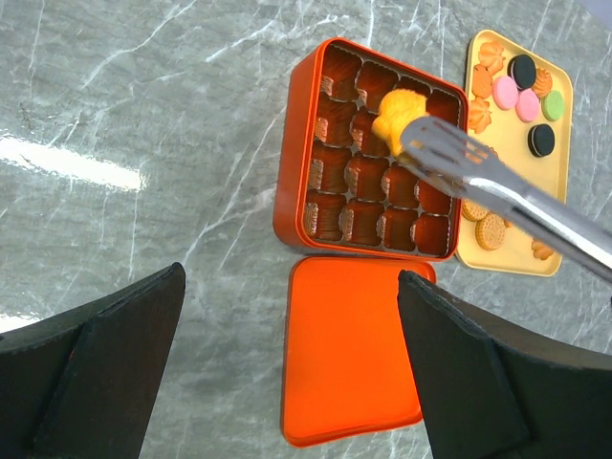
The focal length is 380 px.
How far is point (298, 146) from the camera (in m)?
0.326
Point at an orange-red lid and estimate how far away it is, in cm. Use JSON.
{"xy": [349, 382], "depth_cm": 39.4}
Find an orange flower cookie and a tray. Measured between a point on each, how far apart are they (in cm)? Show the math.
Orange flower cookie: pixel (479, 120), depth ≈ 47.2 cm
Tray: pixel (507, 133), depth ≈ 50.8 cm
Gap in the image plane ≈ 5.6 cm
Depth gap = 50.8 - 47.2 = 3.6 cm
Straight-line distance = √(gap in the image plane² + depth gap²) = √(5.6² + 3.6²) = 6.7 cm
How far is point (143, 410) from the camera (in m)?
0.114
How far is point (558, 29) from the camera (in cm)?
56.8
